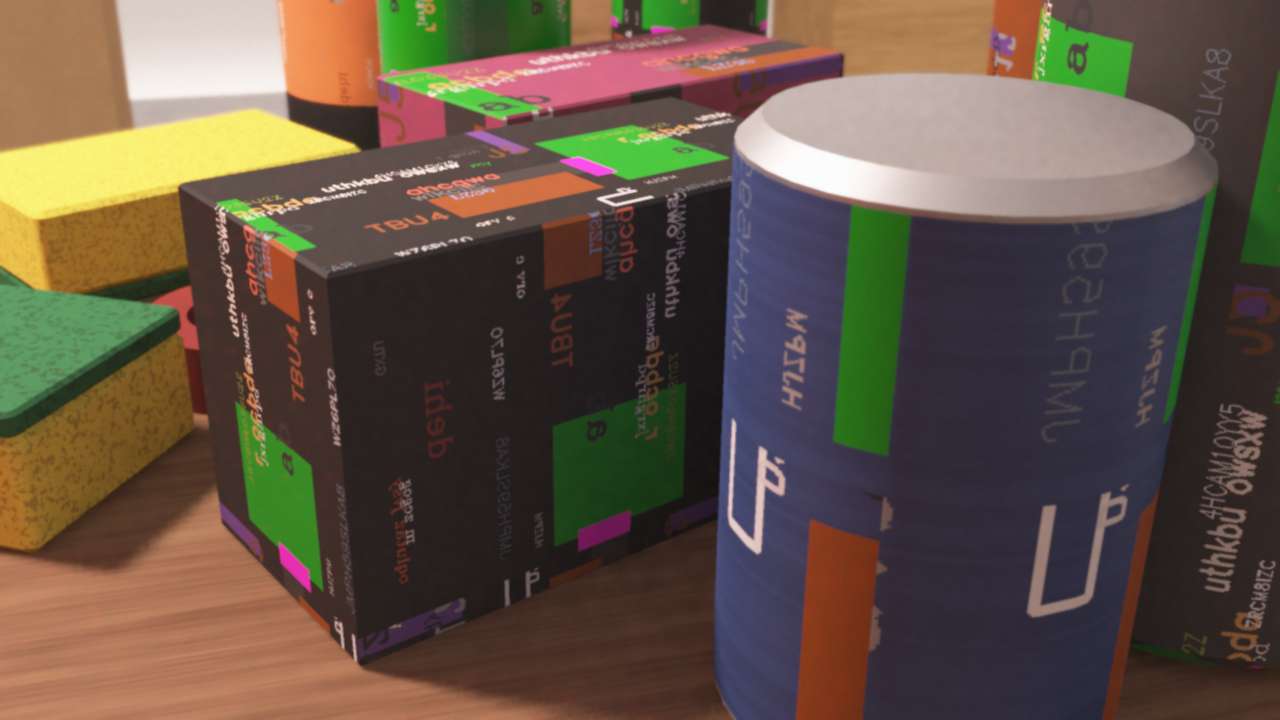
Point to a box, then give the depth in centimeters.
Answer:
[466, 360], 25.4 centimeters

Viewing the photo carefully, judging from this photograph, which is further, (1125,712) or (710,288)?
(710,288)

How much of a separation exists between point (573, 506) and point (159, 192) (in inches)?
8.51

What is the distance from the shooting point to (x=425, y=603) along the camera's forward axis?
0.268 meters

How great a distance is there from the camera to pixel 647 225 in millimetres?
272

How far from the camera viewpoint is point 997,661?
212 millimetres

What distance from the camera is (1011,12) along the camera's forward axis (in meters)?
0.430

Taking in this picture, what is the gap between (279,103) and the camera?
4575 millimetres

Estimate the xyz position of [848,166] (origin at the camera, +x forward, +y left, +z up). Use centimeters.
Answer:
(19.2, -2.9, 2.7)

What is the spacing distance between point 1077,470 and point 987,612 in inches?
1.03

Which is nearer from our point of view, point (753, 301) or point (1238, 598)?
point (753, 301)

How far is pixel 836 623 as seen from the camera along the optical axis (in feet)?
0.709

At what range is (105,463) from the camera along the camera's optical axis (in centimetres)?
31.7

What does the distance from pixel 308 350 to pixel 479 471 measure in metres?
0.042

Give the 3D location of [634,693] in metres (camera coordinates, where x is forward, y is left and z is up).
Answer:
(0.257, 0.001, -0.063)

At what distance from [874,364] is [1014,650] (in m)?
0.053

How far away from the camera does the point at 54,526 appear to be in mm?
302
